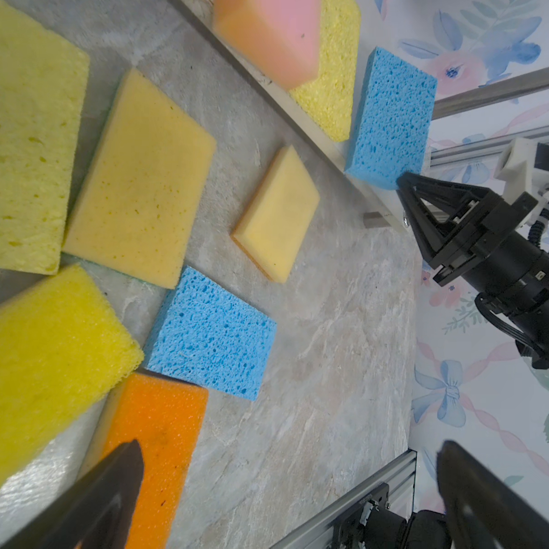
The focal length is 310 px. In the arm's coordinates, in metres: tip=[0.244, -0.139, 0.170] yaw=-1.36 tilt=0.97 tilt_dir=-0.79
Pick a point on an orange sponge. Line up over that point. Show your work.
Orange sponge: at (153, 410)
Spot straight below the gripper: (100, 374)
Offset right in the picture ≈ 0.033 m
Offset up in the picture ≈ -0.029 m
Picture right, in the arm's axes = (cos(yaw), sin(yaw)) = (cos(-1.36), sin(-1.36)) = (0.209, -0.978)
Picture up, in the arm's axes = (-sin(yaw), cos(yaw)) = (0.978, 0.209)
Move = offset right · picture right + offset up · picture up = 0.033 · (0.209, -0.978) + (-0.029) · (0.978, 0.209) = (-0.021, -0.038) m
Goal = tip + move = (0.244, -0.139) + (-0.021, -0.038) = (0.223, -0.177) m
Length of the move = √((-0.021)² + (-0.038)²) = 0.043 m
Lined up before the move (within 0.02 m)? 0.043 ≥ 0.02, so no
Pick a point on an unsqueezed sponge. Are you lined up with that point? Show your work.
Unsqueezed sponge: at (211, 336)
Spot straight below the gripper: (100, 374)
Offset right in the picture ≈ 0.085 m
Offset up in the picture ≈ 0.009 m
Picture right, in the arm's axes = (cos(yaw), sin(yaw)) = (cos(-1.36), sin(-1.36)) = (0.209, -0.978)
Picture up, in the arm's axes = (-sin(yaw), cos(yaw)) = (0.978, 0.209)
Move = offset right · picture right + offset up · picture up = 0.085 · (0.209, -0.978) + 0.009 · (0.978, 0.209) = (0.027, -0.081) m
Goal = tip + move = (0.244, -0.139) + (0.027, -0.081) = (0.271, -0.220) m
Length of the move = √(0.027² + (-0.081)²) = 0.085 m
Lined up (within 0.02 m)? 0.085 ≥ 0.02, so no
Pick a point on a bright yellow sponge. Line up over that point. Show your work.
Bright yellow sponge: at (324, 96)
Spot straight below the gripper: (100, 374)
Offset right in the picture ≈ 0.143 m
Offset up in the picture ≈ 0.193 m
Picture right, in the arm's axes = (cos(yaw), sin(yaw)) = (cos(-1.36), sin(-1.36)) = (0.209, -0.978)
Picture up, in the arm's axes = (-sin(yaw), cos(yaw)) = (0.978, 0.209)
Move = offset right · picture right + offset up · picture up = 0.143 · (0.209, -0.978) + 0.193 · (0.978, 0.209) = (0.219, -0.100) m
Goal = tip + move = (0.244, -0.139) + (0.219, -0.100) = (0.463, -0.239) m
Length of the move = √(0.219² + (-0.100)²) = 0.241 m
Lined up before the move (within 0.02 m)? 0.241 ≥ 0.02, so no
